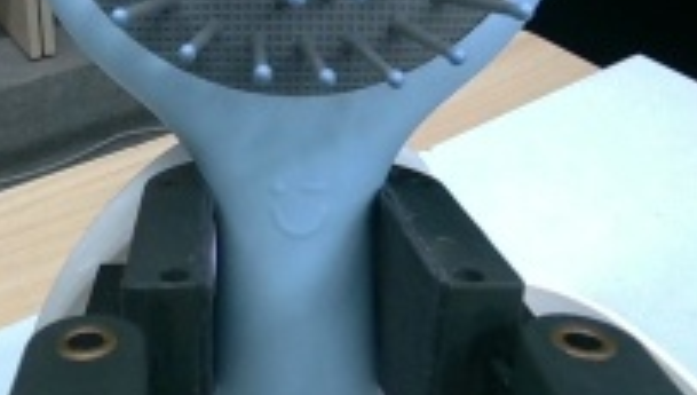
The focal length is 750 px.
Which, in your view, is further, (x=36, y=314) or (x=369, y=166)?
(x=36, y=314)

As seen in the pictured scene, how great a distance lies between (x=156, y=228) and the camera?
0.086 meters

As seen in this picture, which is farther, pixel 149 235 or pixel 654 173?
pixel 654 173

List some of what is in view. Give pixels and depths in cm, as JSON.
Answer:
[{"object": "hairbrush handle", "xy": [290, 276], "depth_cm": 9.3}]

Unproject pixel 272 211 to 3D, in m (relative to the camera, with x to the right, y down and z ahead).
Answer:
(-0.010, 0.002, 0.092)

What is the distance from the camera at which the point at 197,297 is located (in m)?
0.075

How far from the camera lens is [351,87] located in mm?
89

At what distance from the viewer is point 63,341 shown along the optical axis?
6.8 cm

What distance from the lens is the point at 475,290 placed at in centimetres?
7.8

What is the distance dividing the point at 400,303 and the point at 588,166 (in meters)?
0.340

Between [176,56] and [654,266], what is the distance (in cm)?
31.7

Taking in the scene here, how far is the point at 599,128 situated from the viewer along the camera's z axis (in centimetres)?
43.9

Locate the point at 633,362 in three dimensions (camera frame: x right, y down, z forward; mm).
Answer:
(25, 15, 73)

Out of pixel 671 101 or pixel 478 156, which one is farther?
pixel 671 101

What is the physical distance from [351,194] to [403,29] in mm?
21

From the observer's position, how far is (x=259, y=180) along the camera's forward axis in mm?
91

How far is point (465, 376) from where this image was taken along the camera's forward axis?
82 mm

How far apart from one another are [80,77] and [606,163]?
4.795ft
